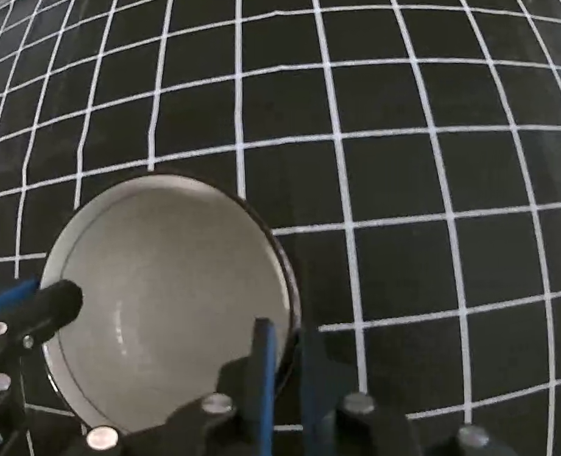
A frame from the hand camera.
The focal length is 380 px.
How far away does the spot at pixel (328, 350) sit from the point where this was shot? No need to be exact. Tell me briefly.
17 centimeters.
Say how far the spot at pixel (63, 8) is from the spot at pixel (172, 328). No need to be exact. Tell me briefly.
It comes to 30 centimeters.
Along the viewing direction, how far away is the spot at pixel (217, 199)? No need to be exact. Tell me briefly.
Close to 15 centimeters.
